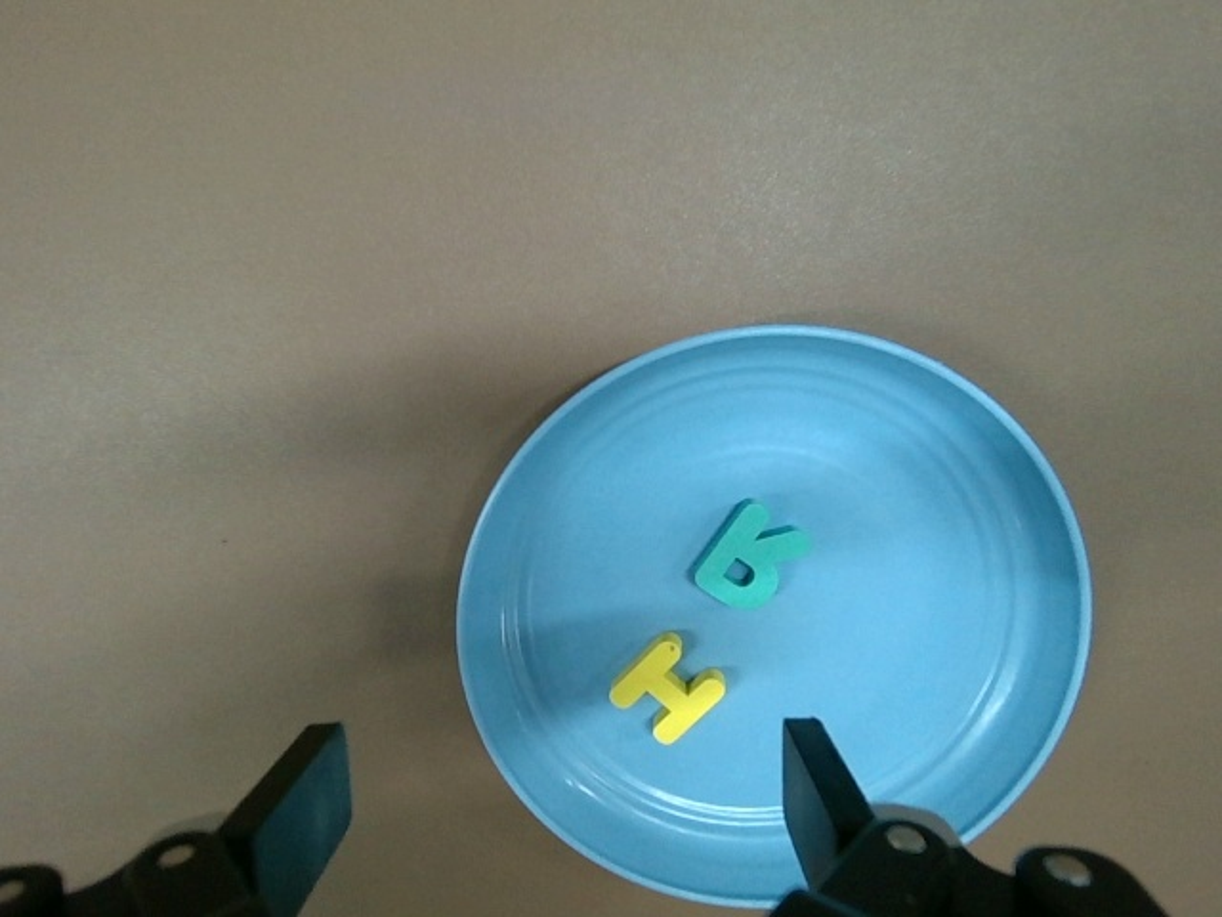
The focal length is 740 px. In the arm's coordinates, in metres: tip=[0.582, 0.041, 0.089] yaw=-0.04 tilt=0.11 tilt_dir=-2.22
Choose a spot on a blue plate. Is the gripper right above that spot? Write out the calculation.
Blue plate: pixel (953, 633)
Spot straight below the gripper: (597, 585)
Error right in the image ≈ 0.120 m
Error up in the image ≈ -0.016 m
Image right, in the arm's axes = (cos(yaw), sin(yaw)) = (cos(-0.04), sin(-0.04)) = (0.999, -0.040)
Image up, in the arm's axes = (-sin(yaw), cos(yaw)) = (0.040, 0.999)
Move = error right × image right + error up × image up = 0.120 × (0.999, -0.040) + (-0.016) × (0.040, 0.999) = (0.119, -0.021) m
Goal = tip + move = (0.582, 0.041) + (0.119, -0.021) = (0.701, 0.020) m
Distance to move = √(0.119² + (-0.021)²) = 0.121 m
Lined up (within 0.02 m)? 0.121 ≥ 0.02, so no
